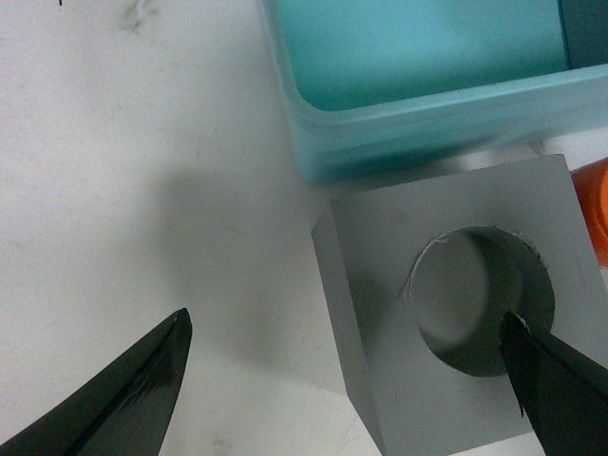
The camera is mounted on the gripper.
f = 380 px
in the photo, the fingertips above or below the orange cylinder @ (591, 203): Below.
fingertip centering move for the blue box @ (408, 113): Right: 0.9 in, then up: 1.7 in.
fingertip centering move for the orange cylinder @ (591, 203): Right: 3.8 in, then up: 0.4 in.
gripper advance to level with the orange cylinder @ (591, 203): 1.9 in.
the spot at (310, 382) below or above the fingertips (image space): Below.
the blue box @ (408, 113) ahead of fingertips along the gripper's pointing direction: 1.5 in.
